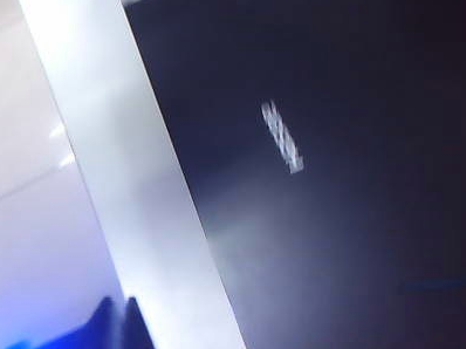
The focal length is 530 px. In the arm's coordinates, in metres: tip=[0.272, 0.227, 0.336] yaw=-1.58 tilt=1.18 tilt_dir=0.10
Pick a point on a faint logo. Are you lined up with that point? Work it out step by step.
Faint logo: pixel (281, 136)
Going straight down, the gripper lands: below the image
Error right in the image ≈ 0.026 m
Error up in the image ≈ 0.161 m
Image right, in the arm's axes = (cos(yaw), sin(yaw)) = (cos(-1.58), sin(-1.58)) = (-0.009, -1.000)
Image up, in the arm's axes = (-sin(yaw), cos(yaw)) = (1.000, -0.009)
Move = error right × image right + error up × image up = 0.026 × (-0.009, -1.000) + 0.161 × (1.000, -0.009) = (0.161, -0.027) m
New position = tip + move = (0.272, 0.227) + (0.161, -0.027) = (0.433, 0.200) m
Distance to move = √(0.161² + (-0.027)²) = 0.163 m
Lined up (within 0.02 m)? 0.163 ≥ 0.02, so no
